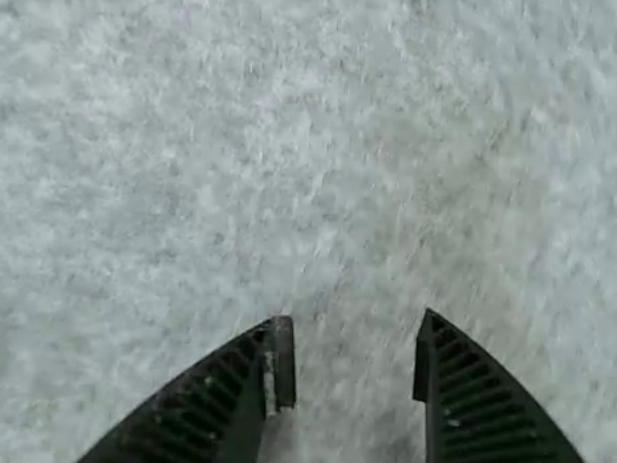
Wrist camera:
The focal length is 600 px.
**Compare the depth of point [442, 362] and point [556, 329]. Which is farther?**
Point [556, 329] is further away.

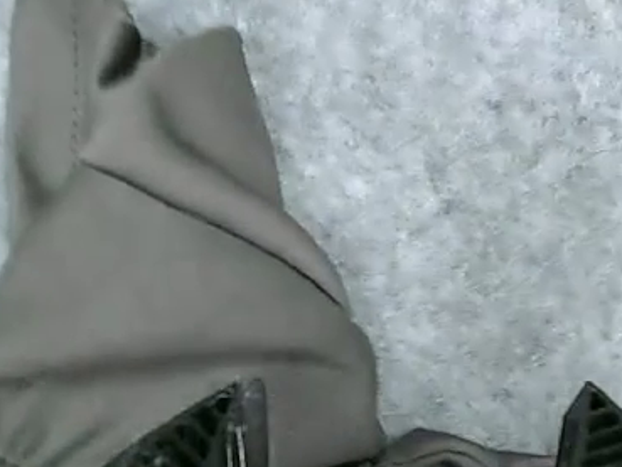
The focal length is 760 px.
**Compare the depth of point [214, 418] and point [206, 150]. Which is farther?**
Point [206, 150] is further away.

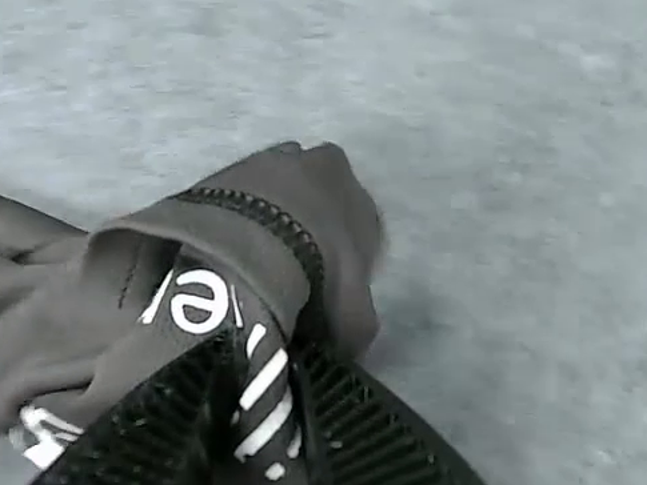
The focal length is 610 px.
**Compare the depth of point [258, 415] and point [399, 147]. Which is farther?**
Point [399, 147] is further away.

